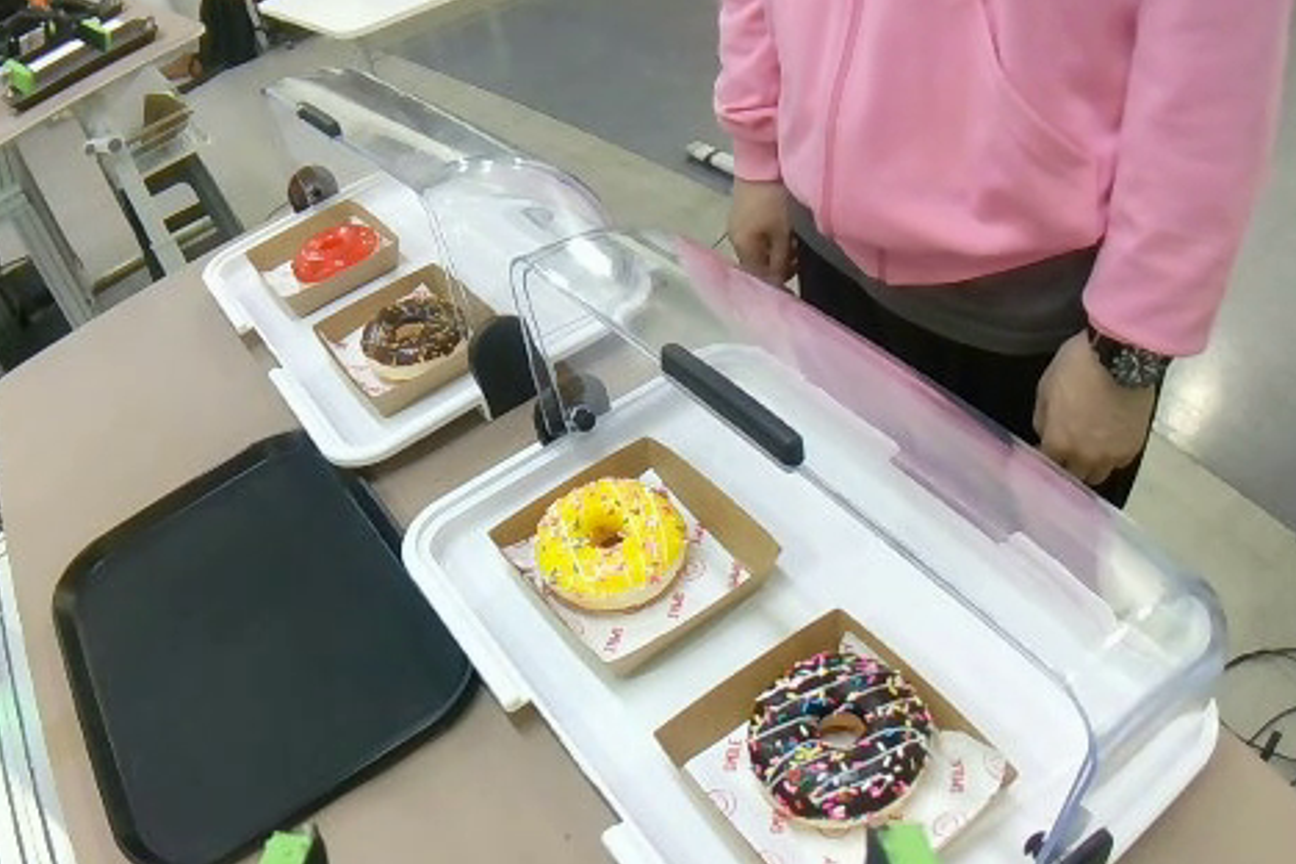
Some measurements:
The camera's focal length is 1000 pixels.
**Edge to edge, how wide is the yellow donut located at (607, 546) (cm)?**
About 9.2 cm.

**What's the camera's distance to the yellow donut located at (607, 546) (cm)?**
About 61.6 cm.

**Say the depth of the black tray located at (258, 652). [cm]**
About 66.2 cm.

